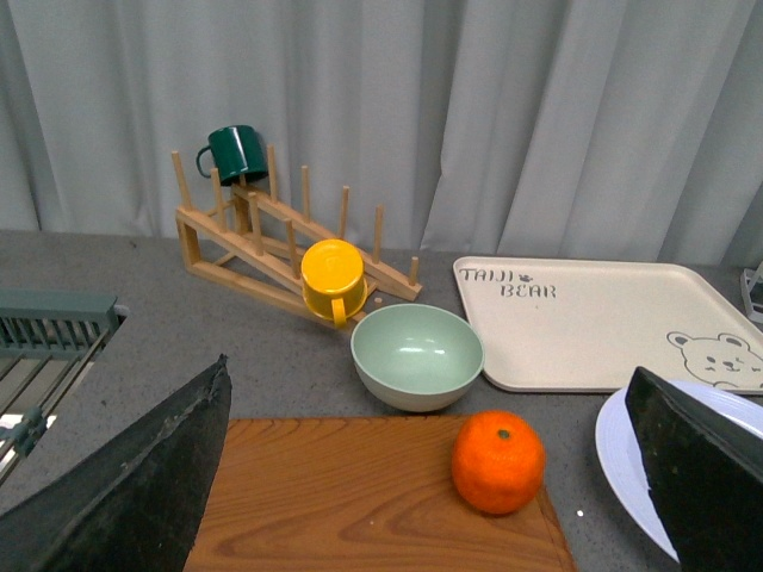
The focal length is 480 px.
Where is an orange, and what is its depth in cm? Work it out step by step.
Position in the image: (497, 460)
Opposite edges: (498, 410), (498, 515)
Size in the image = 515 - 410 = 105 px
Actual size ~ 7.9 cm
Distance = focal length * actual size / size in the image = 480 * 7.9 / 105 = 36.1 cm
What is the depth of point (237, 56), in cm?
63.5
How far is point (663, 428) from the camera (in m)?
0.09
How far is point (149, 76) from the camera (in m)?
0.64
